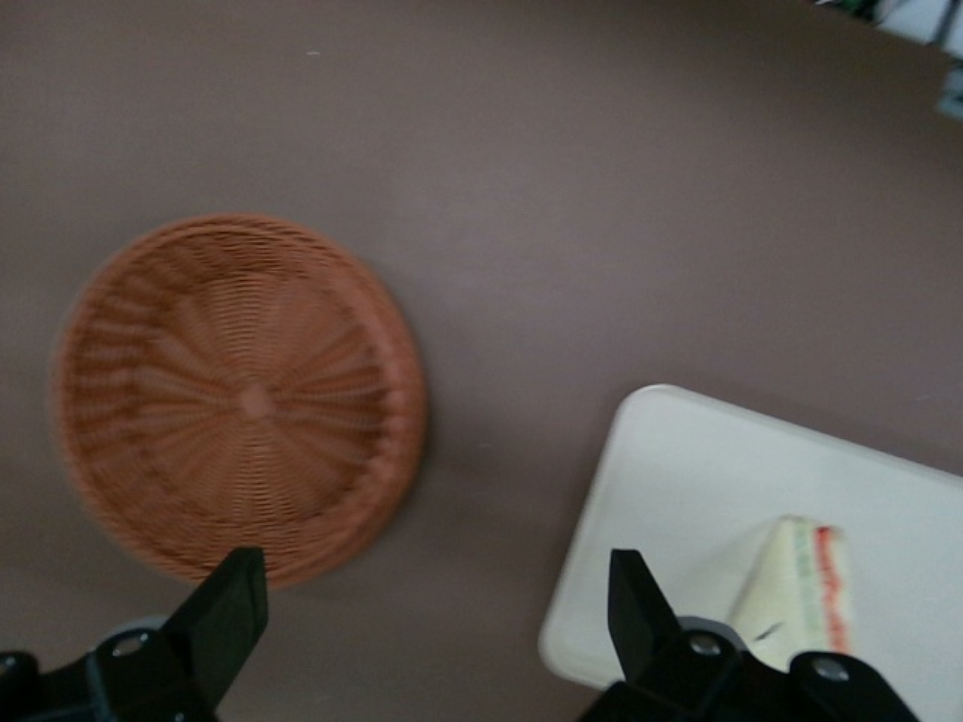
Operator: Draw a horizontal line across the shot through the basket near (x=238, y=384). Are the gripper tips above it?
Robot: no
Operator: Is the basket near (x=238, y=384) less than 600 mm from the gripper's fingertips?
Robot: yes
